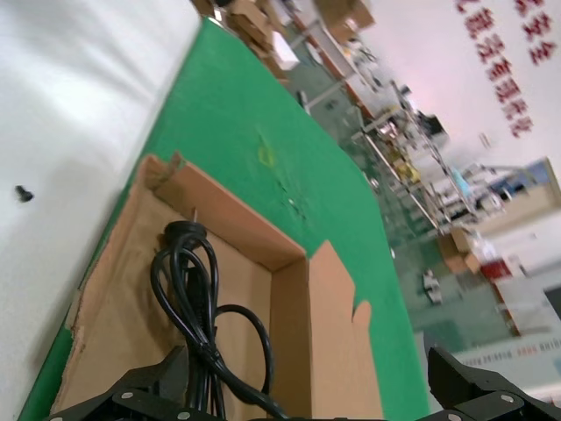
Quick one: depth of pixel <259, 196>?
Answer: 0.48 metres
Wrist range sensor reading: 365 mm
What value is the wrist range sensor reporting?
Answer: 365 mm
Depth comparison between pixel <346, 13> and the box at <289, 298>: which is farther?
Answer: pixel <346, 13>
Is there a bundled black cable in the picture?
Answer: Yes, there is a bundled black cable.
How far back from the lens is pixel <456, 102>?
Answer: 4.89 metres
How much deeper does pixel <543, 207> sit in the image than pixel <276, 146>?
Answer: 4.93 metres
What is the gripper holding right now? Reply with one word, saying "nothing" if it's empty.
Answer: Nothing
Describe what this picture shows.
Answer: An open cardboard box with a coiled black cord inside sits on a green and white surface, with a cluttered workshop-like room and red lettering on the wall in the background.
